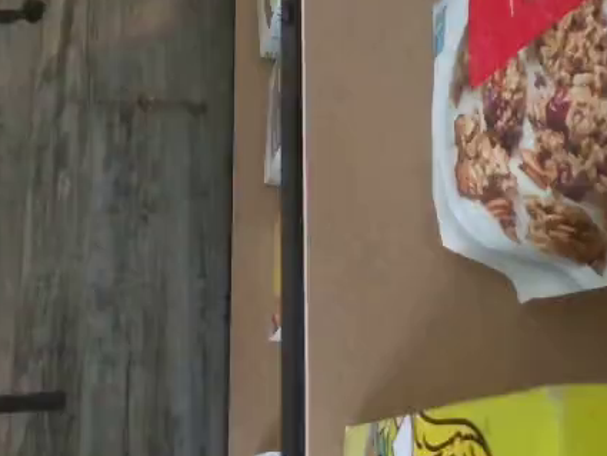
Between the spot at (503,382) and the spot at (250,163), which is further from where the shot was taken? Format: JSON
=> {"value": "spot at (250,163)"}
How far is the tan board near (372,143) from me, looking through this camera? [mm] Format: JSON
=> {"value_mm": 304}
